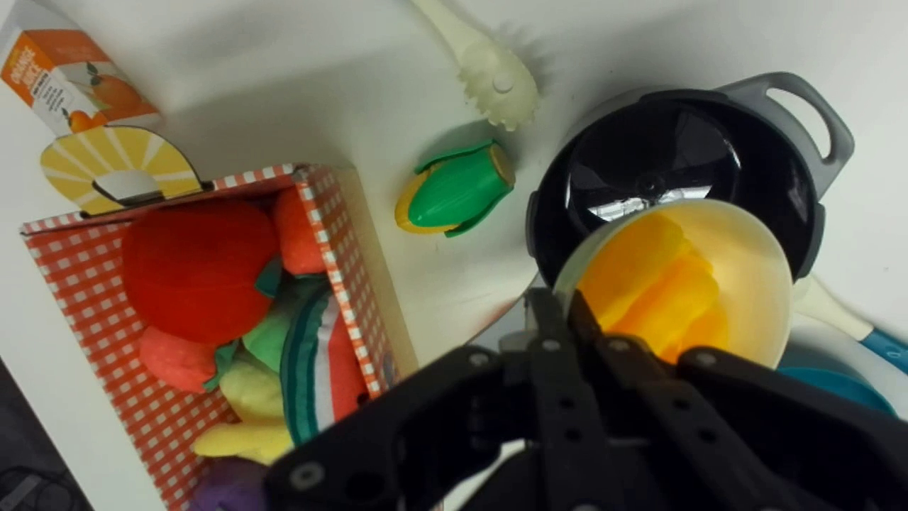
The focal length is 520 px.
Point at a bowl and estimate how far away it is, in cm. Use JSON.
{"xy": [754, 284], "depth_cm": 18.8}
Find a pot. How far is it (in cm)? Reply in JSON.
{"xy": [652, 152], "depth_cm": 28.8}
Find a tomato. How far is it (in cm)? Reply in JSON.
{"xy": [195, 265], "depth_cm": 26.6}
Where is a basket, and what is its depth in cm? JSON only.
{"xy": [347, 263], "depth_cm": 27.6}
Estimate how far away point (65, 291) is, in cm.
31.8
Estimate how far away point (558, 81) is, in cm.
29.2
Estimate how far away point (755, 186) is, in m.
0.263
